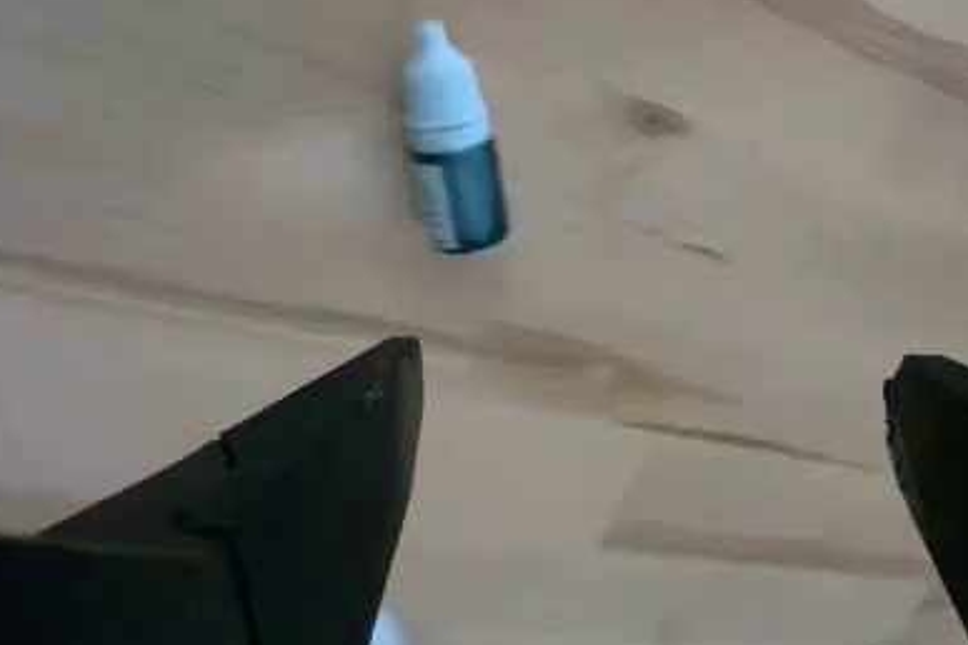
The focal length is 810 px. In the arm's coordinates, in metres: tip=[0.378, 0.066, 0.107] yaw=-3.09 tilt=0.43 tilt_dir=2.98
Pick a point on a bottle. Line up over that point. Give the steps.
Bottle: at (451, 151)
Where the gripper would land: (478, 176)
Offset right in the picture ≈ -0.006 m
Offset up in the picture ≈ 0.006 m
Picture right, in the arm's axes = (cos(yaw), sin(yaw)) = (cos(-3.09), sin(-3.09)) = (-0.999, -0.052)
Picture up, in the arm's axes = (-sin(yaw), cos(yaw)) = (0.052, -0.999)
Move = offset right · picture right + offset up · picture up = -0.006 · (-0.999, -0.052) + 0.006 · (0.052, -0.999) = (0.006, -0.006) m
New position = tip + move = (0.378, 0.066) + (0.006, -0.006) = (0.384, 0.060) m
Length of the move = √(0.006² + (-0.006)²) = 0.008 m
Lined up before the move (within 0.02 m)? 0.008 < 0.02, so yes
